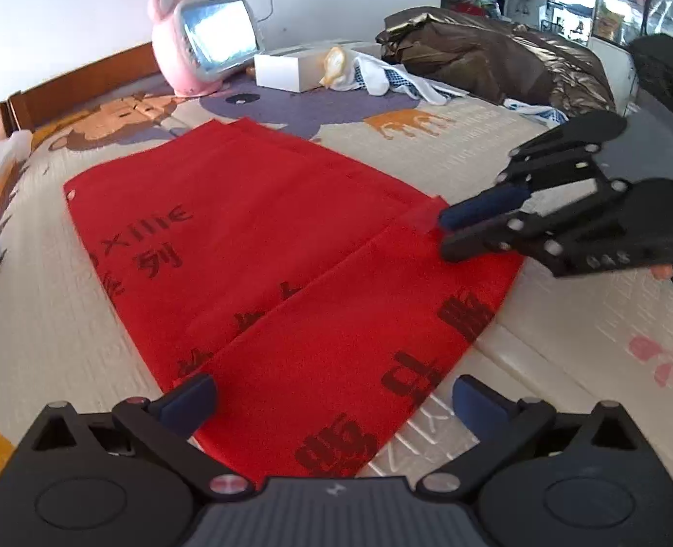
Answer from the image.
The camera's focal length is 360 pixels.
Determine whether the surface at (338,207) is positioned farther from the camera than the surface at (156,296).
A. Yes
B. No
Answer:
A
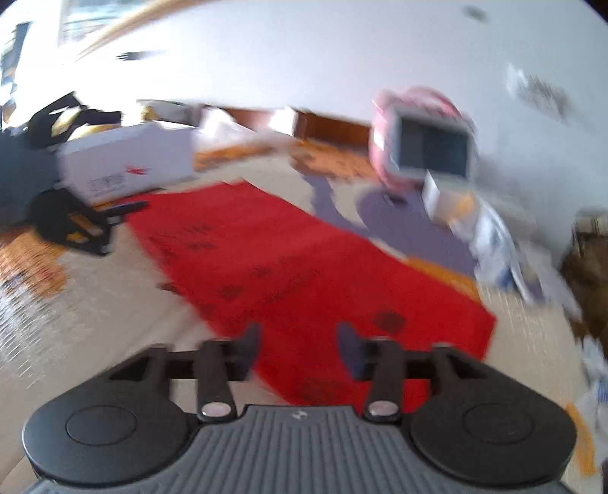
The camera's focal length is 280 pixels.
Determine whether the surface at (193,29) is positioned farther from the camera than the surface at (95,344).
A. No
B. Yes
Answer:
B
